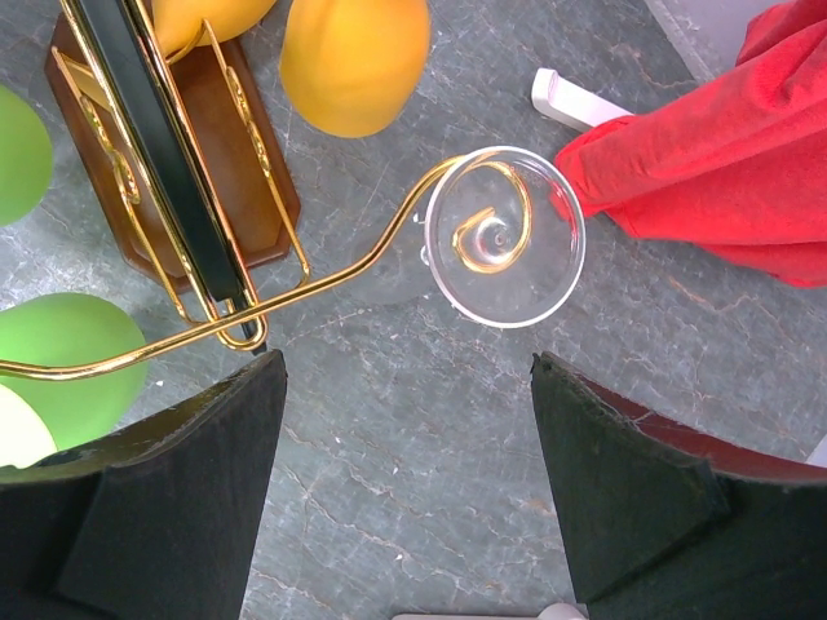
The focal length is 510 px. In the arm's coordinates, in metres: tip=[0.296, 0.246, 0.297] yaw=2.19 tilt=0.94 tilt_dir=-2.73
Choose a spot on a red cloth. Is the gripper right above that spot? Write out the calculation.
Red cloth: pixel (739, 129)
Going straight down, the gripper lands at: (315, 337)
Offset right in the image ≈ 0.202 m
Offset up in the image ≈ 0.116 m
Image right, in the arm's axes = (cos(yaw), sin(yaw)) = (cos(2.19), sin(2.19)) = (-0.580, 0.814)
Image up, in the arm's axes = (-sin(yaw), cos(yaw)) = (-0.814, -0.580)
Move = offset right × image right + offset up × image up = 0.202 × (-0.580, 0.814) + 0.116 × (-0.814, -0.580) = (-0.212, 0.097) m
New position = tip + move = (0.296, 0.246) + (-0.212, 0.097) = (0.084, 0.343) m
Length of the move = √((-0.212)² + 0.097²) = 0.233 m
Lined up (within 0.02 m)? 0.233 ≥ 0.02, so no
